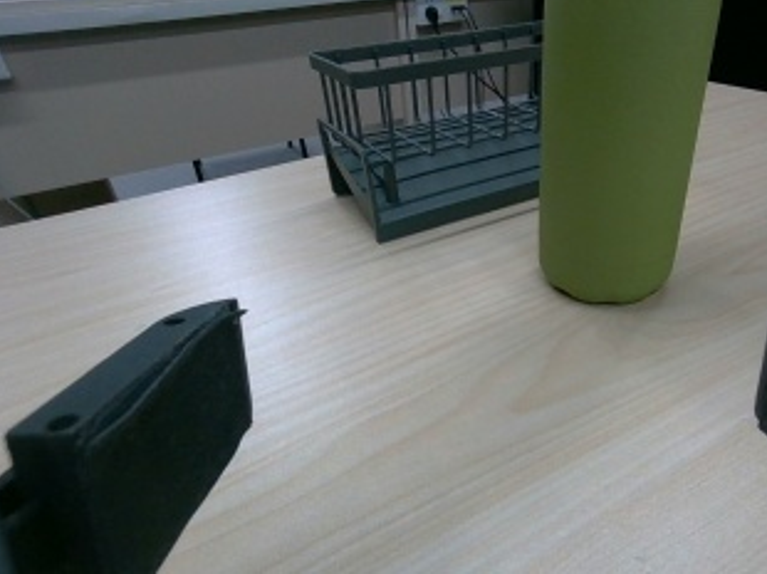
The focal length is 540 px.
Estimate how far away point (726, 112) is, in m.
0.56
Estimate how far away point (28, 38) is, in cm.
118.7
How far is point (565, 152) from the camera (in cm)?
23.7
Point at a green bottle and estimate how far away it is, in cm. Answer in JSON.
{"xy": [629, 28], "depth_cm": 19.8}
